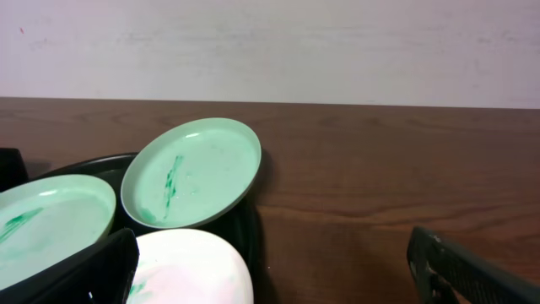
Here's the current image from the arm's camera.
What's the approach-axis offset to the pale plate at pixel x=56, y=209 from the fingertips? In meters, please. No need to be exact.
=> 0.20 metres
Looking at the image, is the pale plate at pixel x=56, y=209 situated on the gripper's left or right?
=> Left
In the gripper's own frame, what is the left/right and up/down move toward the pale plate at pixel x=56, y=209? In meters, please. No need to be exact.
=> 0.27 metres left; 0.14 metres down
